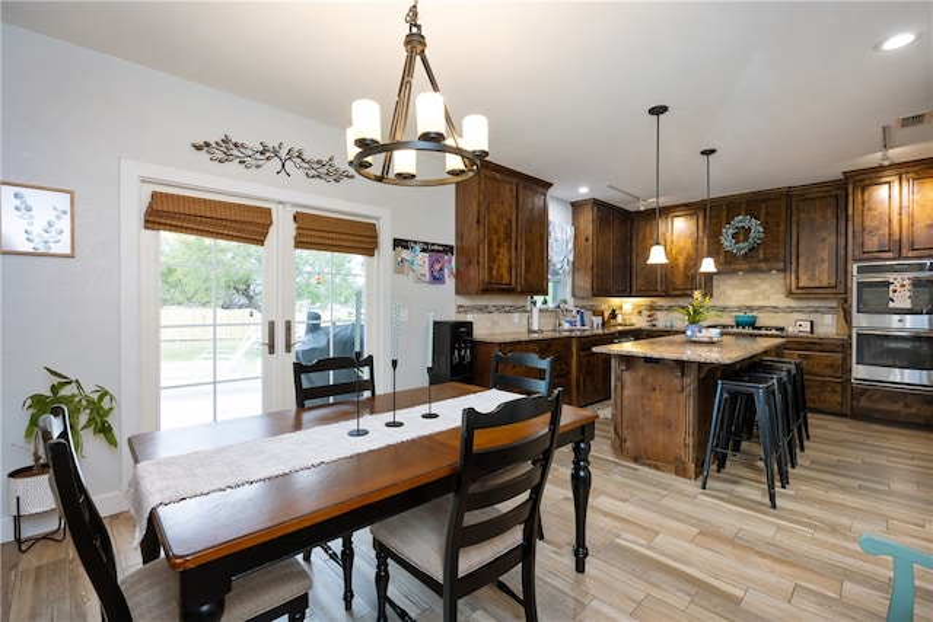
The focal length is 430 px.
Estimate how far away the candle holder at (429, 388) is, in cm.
189.7
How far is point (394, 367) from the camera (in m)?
1.760
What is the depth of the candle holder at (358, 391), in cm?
164.9
